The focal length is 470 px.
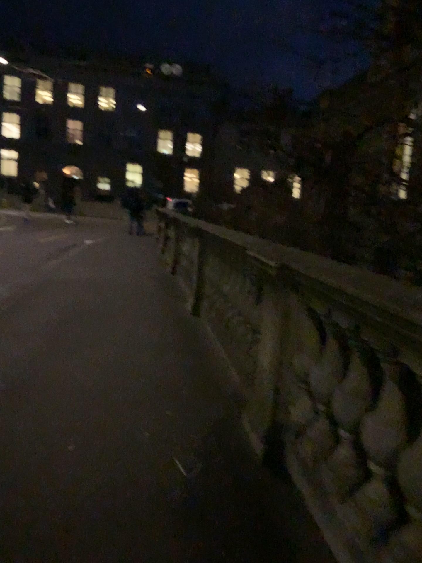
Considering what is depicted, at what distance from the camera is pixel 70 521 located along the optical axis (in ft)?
6.36

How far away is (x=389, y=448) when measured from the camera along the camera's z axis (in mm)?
1644

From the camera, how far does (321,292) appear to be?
7.15 feet

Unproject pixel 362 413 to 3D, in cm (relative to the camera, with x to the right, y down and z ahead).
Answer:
(60, 55, 187)

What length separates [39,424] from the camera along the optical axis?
9.01 ft

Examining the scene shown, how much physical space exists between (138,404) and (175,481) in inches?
35.2

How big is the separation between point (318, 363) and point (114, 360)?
2054mm

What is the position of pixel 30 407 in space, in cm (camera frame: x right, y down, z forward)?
(-113, 83, 297)

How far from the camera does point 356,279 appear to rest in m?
1.91

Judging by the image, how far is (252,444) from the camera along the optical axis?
8.67 feet

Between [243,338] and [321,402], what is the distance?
63.0 inches

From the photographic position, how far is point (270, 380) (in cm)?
302

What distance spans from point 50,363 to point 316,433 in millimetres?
2349

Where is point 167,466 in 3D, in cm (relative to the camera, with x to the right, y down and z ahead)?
(-22, 96, 238)

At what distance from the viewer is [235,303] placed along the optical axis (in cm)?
429

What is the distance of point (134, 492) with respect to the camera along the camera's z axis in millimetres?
2158

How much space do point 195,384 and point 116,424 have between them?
816mm

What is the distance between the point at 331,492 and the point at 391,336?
2.63ft
